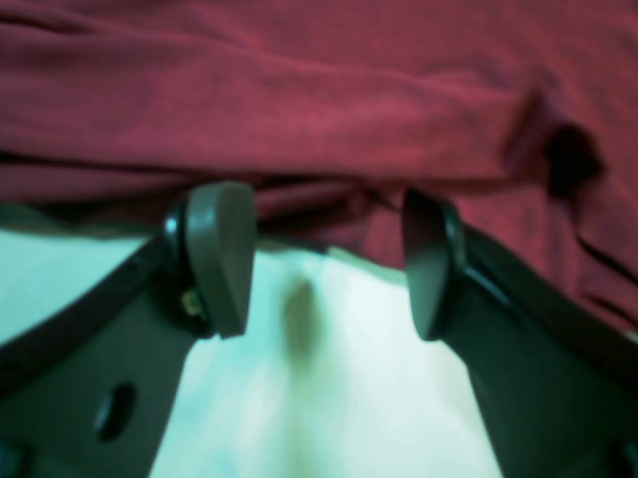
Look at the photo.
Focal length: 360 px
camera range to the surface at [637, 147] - 0.149 m.
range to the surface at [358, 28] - 0.153 m.
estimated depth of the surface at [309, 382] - 0.138 m.
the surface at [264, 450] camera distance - 0.137 m.
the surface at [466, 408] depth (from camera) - 0.143 m.
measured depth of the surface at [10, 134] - 0.133 m.
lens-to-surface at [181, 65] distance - 0.145 m.
